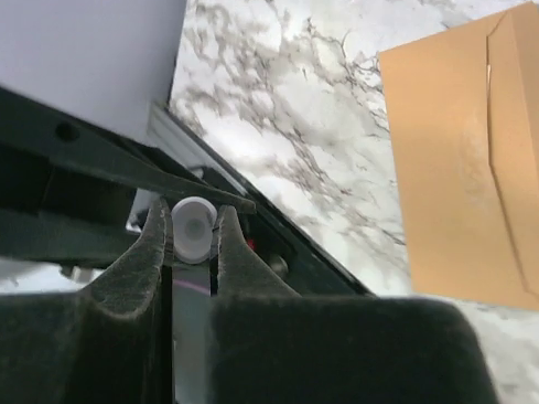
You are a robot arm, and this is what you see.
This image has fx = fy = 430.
The envelope @ column 477, row 92 appears at a camera distance of 33 centimeters.
The off-center distance of the envelope @ column 477, row 92 from the gripper centerline is 20 centimeters to the right.
